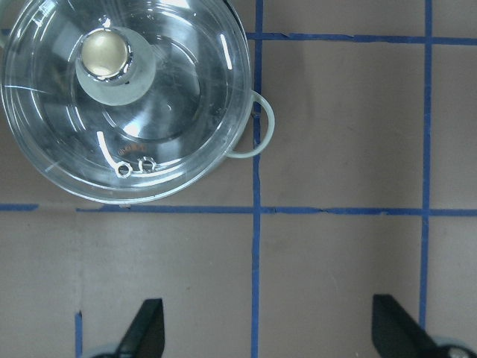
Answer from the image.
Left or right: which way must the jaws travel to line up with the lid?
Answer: left
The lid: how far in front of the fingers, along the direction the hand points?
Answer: about 6.2 inches
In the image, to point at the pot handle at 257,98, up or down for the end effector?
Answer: up
